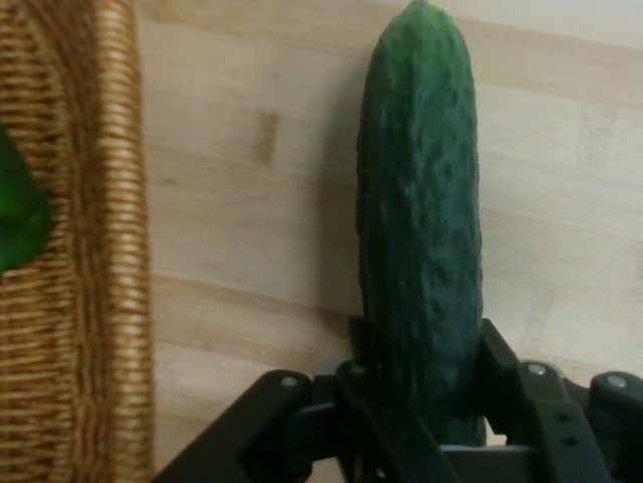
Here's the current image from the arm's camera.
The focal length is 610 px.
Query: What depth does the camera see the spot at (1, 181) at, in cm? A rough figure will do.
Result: 19 centimetres
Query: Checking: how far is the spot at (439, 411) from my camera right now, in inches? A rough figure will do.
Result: 6 inches
